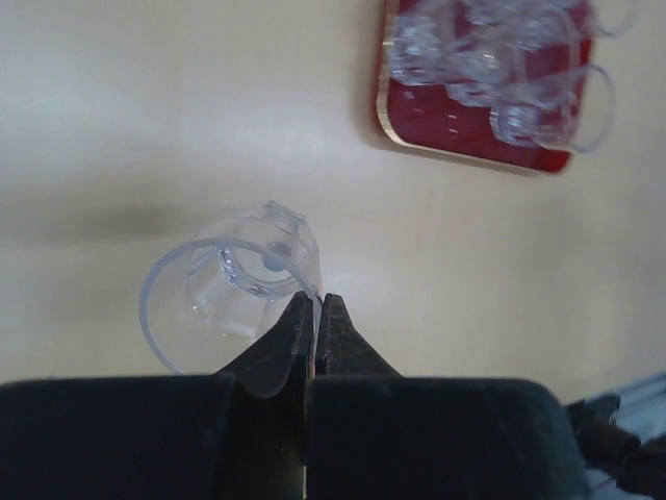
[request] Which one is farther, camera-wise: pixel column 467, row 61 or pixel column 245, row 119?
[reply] pixel column 467, row 61
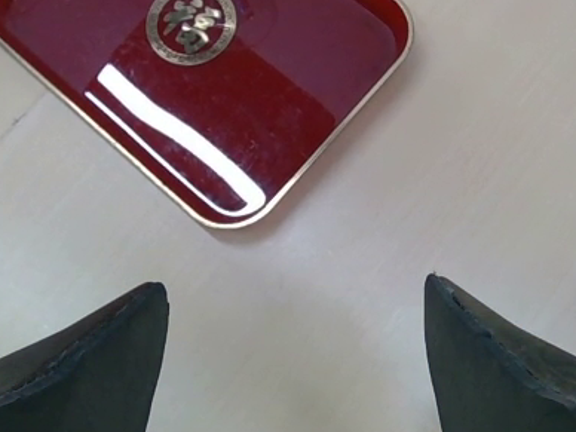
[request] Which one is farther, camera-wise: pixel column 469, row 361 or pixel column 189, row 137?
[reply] pixel column 189, row 137
